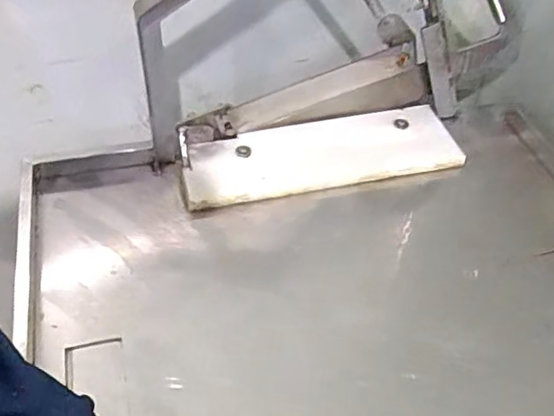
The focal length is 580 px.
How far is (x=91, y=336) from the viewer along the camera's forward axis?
0.516 meters

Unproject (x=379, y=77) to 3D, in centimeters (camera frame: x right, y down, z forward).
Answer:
(11.9, -15.4, 69.4)

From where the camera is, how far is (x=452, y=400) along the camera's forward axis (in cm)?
49.6

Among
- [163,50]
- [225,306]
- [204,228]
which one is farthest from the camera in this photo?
[163,50]

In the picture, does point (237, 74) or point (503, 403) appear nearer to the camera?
point (503, 403)

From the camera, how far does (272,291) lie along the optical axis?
0.565 m

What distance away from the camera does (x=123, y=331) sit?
0.520 meters

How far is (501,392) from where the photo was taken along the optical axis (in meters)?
0.501

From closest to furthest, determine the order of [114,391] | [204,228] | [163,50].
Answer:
1. [114,391]
2. [204,228]
3. [163,50]

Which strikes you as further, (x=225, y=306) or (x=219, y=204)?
(x=219, y=204)

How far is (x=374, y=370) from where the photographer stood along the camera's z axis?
0.509 m

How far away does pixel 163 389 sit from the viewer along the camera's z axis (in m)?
0.486

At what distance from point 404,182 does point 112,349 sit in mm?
370

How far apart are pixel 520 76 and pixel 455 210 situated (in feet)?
0.794

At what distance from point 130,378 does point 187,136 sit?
0.935 feet

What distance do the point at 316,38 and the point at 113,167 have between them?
0.297 m

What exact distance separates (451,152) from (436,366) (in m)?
0.253

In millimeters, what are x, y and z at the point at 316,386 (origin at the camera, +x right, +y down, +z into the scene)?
(33, 153, 499)

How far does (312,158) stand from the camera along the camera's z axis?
26.34 inches

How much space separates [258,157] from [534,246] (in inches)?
11.93

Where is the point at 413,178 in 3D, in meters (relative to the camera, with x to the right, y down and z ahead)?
(0.154, -0.033, 0.672)

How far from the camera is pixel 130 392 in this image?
48.3 cm

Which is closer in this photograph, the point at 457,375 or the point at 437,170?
the point at 457,375
